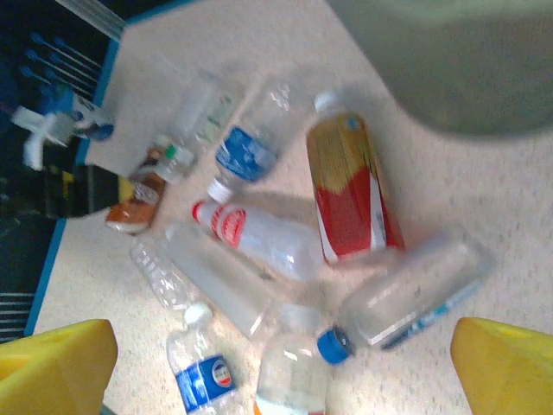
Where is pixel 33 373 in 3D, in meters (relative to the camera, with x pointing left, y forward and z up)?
(0.047, 0.064, -0.031)

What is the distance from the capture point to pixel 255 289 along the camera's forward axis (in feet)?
1.13

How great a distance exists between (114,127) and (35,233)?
0.949ft

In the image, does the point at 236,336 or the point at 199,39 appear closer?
the point at 236,336

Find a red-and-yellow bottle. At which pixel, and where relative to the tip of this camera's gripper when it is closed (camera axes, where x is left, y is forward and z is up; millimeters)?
(350, 199), offset (-61, 199, 45)

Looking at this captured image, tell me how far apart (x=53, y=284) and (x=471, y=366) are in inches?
30.74

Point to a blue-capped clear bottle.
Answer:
(415,298)

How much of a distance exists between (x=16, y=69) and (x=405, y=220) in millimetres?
775

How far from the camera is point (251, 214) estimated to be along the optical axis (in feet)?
1.20

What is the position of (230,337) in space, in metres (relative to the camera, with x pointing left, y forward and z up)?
(0.058, 0.408, -0.153)

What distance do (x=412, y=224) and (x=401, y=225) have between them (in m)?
0.01

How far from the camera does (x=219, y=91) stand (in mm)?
458

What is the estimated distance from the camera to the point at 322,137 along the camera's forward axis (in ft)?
1.06

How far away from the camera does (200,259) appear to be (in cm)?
38.9

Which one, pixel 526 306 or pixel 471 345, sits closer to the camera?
pixel 471 345

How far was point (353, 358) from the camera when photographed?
0.32m

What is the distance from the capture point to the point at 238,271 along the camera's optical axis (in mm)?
363

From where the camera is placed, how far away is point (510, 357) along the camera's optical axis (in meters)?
0.07

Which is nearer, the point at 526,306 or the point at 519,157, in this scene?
the point at 526,306
